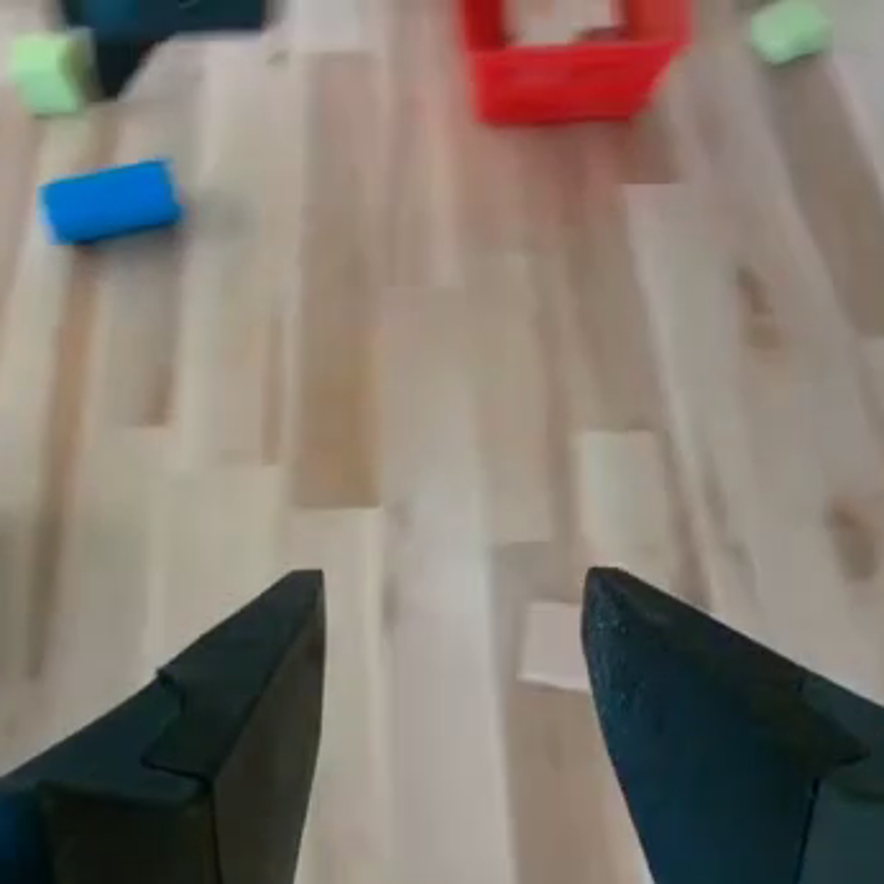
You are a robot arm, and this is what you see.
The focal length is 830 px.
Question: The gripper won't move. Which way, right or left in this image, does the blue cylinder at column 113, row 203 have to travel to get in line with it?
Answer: Right

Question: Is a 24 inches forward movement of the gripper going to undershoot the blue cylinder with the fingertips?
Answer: Nope

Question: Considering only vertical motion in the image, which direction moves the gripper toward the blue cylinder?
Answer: Up

